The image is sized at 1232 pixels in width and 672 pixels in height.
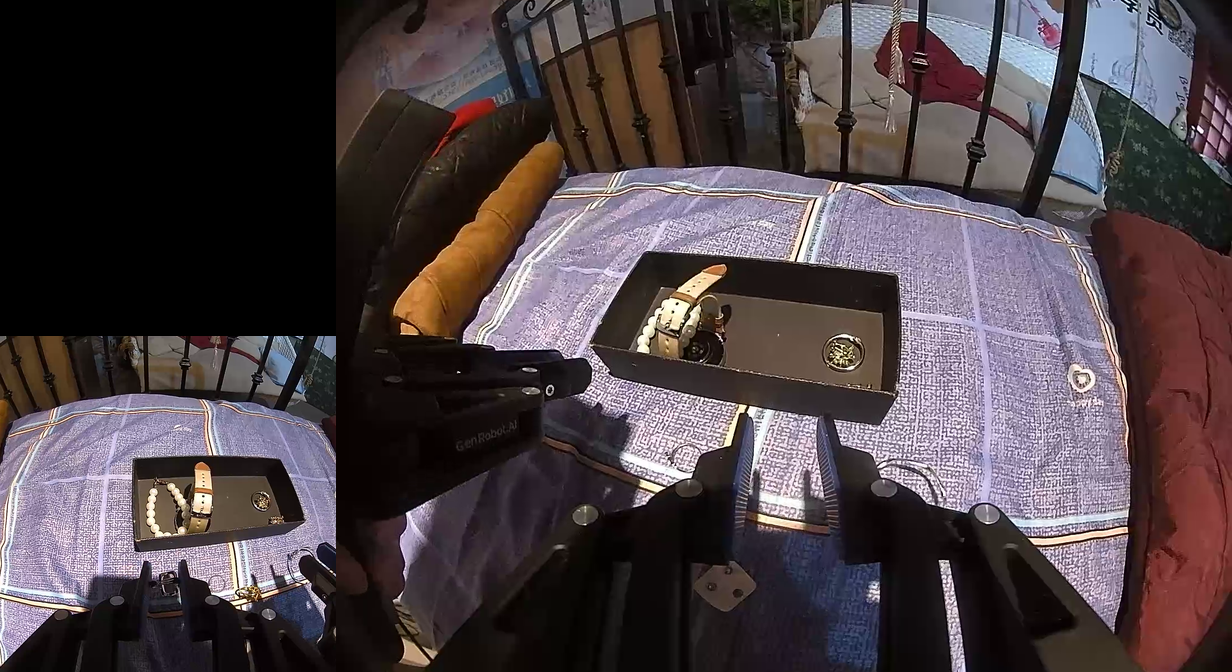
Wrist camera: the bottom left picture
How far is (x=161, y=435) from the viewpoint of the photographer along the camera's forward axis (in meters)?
0.271

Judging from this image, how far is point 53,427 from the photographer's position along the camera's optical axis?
284mm

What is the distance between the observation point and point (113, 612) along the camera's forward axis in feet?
0.207

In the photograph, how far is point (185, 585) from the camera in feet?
0.283

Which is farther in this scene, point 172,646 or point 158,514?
point 158,514

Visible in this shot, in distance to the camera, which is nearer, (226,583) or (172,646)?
(172,646)

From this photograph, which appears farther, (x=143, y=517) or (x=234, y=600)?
(x=143, y=517)

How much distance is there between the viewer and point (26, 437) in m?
0.275

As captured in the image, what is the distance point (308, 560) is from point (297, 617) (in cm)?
12.0

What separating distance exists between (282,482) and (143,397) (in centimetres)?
30.7

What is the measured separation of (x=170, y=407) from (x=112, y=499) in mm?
216

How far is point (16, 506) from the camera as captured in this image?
203 millimetres

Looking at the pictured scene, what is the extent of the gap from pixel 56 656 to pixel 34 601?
16.7 cm

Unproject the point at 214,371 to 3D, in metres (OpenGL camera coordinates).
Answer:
(0.250, 0.725, -0.799)

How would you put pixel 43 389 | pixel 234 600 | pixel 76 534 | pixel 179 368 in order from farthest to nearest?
pixel 179 368, pixel 43 389, pixel 76 534, pixel 234 600

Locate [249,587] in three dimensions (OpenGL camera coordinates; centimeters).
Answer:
(9.3, -9.3, -17.9)

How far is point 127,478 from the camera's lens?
23.6 cm

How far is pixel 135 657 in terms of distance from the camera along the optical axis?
0.131 m

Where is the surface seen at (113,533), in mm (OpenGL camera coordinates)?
(-60, -33, -198)

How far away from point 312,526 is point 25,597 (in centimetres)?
40.1

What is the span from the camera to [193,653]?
138mm

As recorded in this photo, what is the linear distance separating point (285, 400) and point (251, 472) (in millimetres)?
476

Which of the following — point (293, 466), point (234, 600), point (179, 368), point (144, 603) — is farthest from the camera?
point (179, 368)
